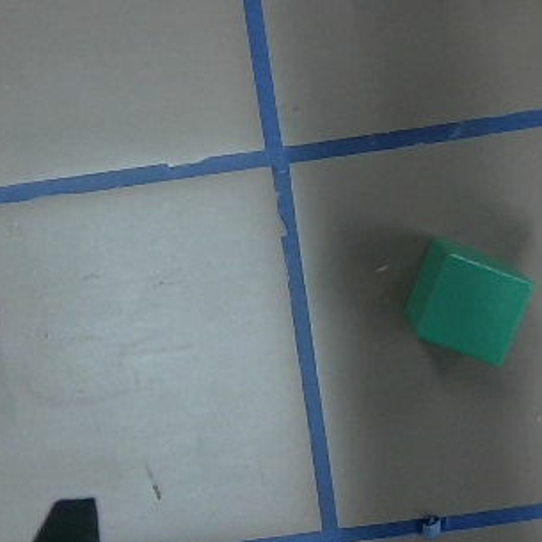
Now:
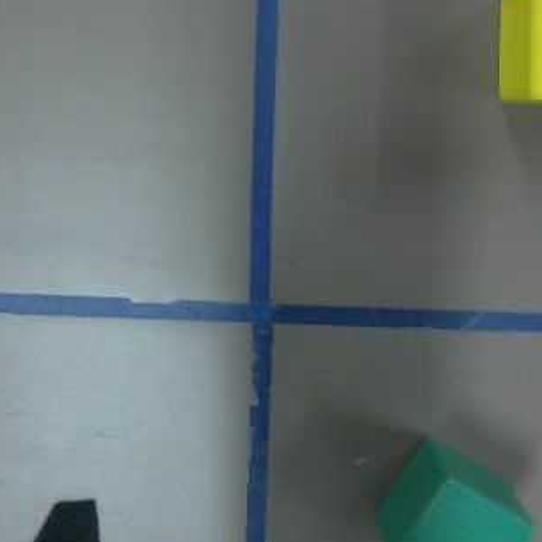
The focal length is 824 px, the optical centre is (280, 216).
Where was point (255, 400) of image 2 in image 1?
[284, 231]
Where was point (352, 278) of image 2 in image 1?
[348, 112]
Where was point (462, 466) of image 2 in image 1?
[467, 251]
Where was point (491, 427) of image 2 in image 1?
[489, 220]
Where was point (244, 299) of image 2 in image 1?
[261, 147]
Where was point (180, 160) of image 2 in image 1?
[186, 38]
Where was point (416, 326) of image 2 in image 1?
[409, 144]
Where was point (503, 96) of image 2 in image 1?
out of view
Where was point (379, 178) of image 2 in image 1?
[354, 22]
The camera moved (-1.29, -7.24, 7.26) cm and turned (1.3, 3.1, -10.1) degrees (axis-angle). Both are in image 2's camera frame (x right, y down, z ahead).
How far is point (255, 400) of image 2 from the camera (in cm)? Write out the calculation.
In image 1: (284, 231)
Lens distortion: small
With the camera's turn undone = (284, 231) rotated by (-1.3, -3.1, 10.1) degrees = (235, 246)
Parallax in y = 246 − 400 = -154 px
Pixels from centre = 246 − 216 = 30 px
Depth = (focal length × move down − pixels from centre × move ahead) / parallax = (824 × (-7.24) − 30 × 7.26) / (-154) = (-5965.76 − 217.8) / (-154) = -6183.56 / (-154) = 40.2 cm
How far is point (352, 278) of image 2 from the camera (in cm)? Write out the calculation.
In image 1: (348, 112)
Lens distortion: small
With the camera's turn undone = (348, 112) rotated by (-1.3, -3.1, 10.1) degrees = (319, 141)
Parallax in y = 141 − 278 = -137 px
Pixels from centre = 141 − 216 = -75 px
Depth = (focal length × move down − pixels from centre × move ahead) / parallax = (824 × (-7.24) − (-75) × 7.26) / (-137) = (-5965.76 − (-544.5)) / (-137) = -5421.26 / (-137) = 39.6 cm
